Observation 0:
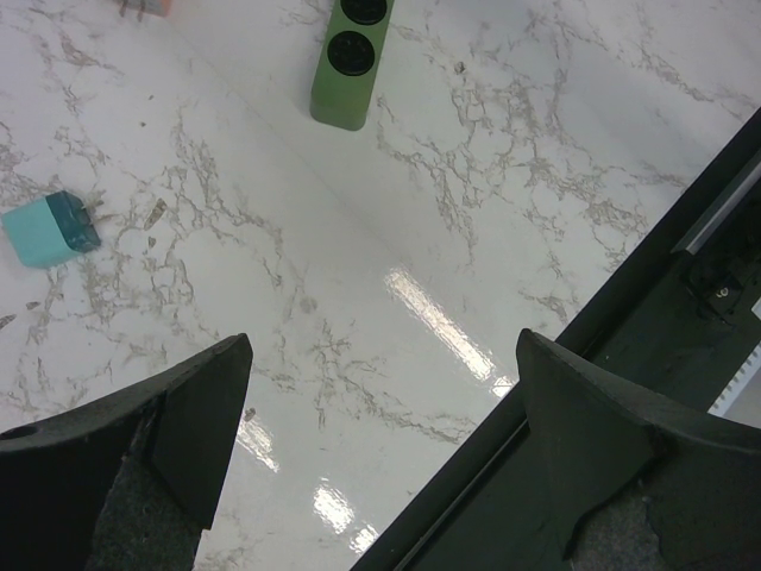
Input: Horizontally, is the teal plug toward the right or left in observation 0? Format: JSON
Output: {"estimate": "left"}
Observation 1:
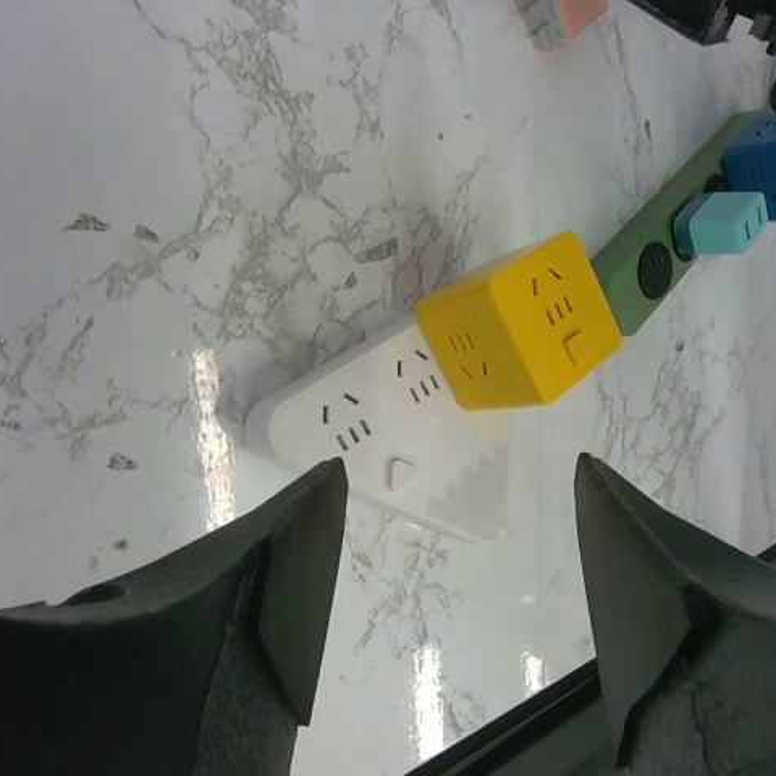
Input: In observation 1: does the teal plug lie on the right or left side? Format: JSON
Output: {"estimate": "right"}
